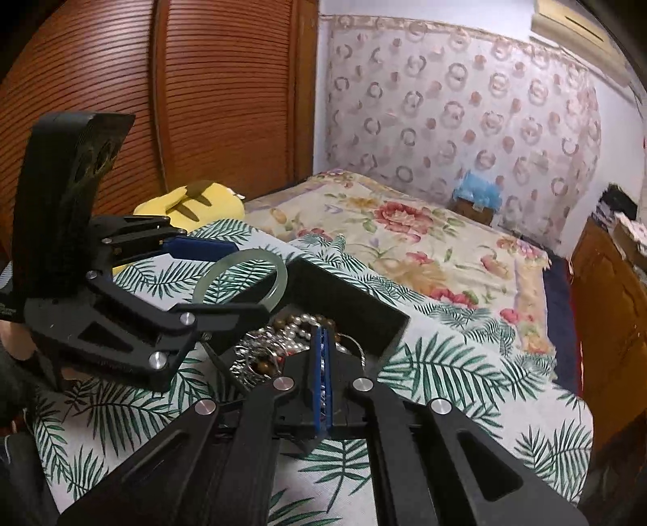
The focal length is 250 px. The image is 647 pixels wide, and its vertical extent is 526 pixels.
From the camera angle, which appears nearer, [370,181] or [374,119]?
[370,181]

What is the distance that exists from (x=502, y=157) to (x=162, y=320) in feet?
6.74

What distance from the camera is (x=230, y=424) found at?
66mm

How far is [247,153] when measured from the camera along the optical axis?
3.308 feet

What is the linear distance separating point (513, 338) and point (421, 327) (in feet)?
1.55

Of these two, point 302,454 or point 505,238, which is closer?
point 302,454

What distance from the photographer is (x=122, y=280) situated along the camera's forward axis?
0.978 ft

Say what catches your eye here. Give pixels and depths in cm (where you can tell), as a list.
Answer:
- box [347,300]: 22.7 cm
- bangle [283,279]

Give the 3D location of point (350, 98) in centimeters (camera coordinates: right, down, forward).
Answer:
(24.1, -147.6, 171.9)

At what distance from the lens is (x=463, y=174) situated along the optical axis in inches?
62.36

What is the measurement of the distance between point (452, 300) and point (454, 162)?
4.756 ft

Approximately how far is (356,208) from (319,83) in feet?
4.96

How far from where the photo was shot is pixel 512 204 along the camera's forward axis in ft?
4.70

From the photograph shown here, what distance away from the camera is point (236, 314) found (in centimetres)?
12.5

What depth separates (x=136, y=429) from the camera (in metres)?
0.14

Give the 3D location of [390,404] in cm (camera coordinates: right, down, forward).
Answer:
(2.2, 4.2, 7.0)

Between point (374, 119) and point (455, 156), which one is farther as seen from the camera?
point (374, 119)

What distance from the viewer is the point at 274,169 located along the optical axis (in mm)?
1198
